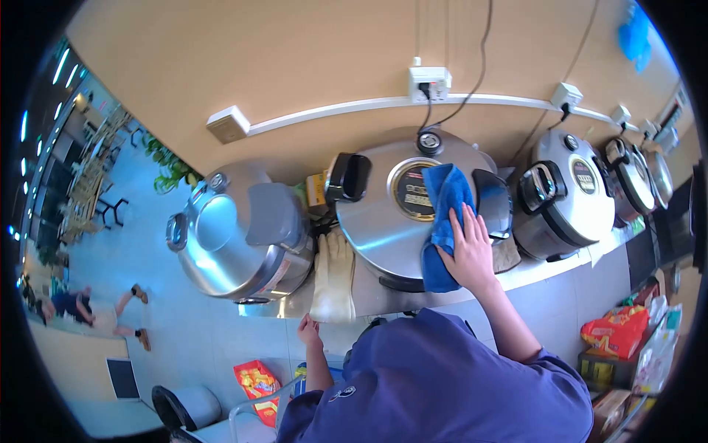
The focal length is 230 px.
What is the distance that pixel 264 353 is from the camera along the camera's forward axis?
1423 millimetres

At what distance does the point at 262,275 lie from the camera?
49.7cm

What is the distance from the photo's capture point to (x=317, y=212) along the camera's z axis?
81.2 centimetres

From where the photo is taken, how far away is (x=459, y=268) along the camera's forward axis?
38.7cm

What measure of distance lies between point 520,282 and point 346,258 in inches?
40.82

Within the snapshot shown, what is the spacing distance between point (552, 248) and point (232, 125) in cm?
108.4

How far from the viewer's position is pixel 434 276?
0.421 meters

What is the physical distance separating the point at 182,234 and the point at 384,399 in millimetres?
678

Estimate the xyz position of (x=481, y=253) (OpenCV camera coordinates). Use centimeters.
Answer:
(22.7, 7.2, 38.2)

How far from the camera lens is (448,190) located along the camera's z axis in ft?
1.513

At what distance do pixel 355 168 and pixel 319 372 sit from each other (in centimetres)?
54.8

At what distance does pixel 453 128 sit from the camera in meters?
0.638

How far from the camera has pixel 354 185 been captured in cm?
56.3

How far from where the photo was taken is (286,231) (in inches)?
20.02

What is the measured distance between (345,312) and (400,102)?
65.3 centimetres

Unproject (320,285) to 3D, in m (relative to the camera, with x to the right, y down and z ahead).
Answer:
(-0.135, 0.236, 0.741)

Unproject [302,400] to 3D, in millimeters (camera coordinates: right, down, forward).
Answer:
(-109, 347, 312)
